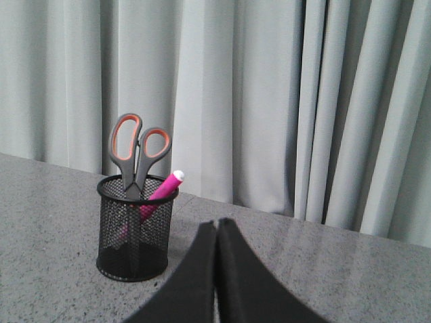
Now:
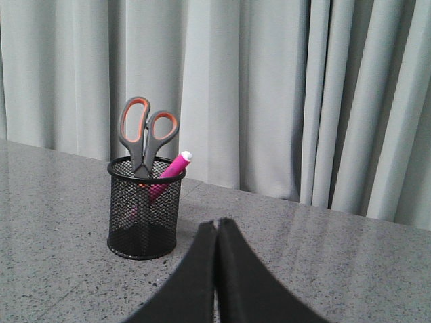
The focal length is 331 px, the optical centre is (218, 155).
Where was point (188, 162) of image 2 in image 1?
[180, 182]
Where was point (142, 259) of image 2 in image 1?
[132, 281]
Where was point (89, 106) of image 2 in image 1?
[81, 118]
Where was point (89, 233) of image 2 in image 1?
[77, 253]
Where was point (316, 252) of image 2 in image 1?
[310, 272]
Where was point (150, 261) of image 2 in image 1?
[140, 283]
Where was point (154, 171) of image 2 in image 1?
[146, 189]
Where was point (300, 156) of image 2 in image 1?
[294, 170]
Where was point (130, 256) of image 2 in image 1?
[120, 278]
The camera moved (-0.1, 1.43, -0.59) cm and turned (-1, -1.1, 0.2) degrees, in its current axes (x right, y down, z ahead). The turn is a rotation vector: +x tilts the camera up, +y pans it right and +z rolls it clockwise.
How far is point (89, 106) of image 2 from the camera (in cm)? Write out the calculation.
In image 1: (81, 118)
Lens distortion: small
Corrected for the turn = (81, 118) rotated by (1, 1.1, -0.2) degrees = (88, 113)
Disparity in y = 113 - 106 = 7 px, too small to triangulate
Estimated depth ≈ 67.9 cm
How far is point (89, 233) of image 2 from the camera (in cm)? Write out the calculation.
In image 1: (77, 253)
Lens distortion: small
Corrected for the turn = (77, 253) rotated by (1, 1.1, -0.2) degrees = (85, 246)
Disparity in y = 246 - 233 = 13 px
Pixels from centre = 246 - 155 = 91 px
Depth = (focal length · move down - pixels from centre · move ahead) / disparity = (331 · 1.43 - 91 · (-0.59)) / 13 = (473.33 - (-53.69)) / 13 = 527.02 / 13 = 40.5 cm
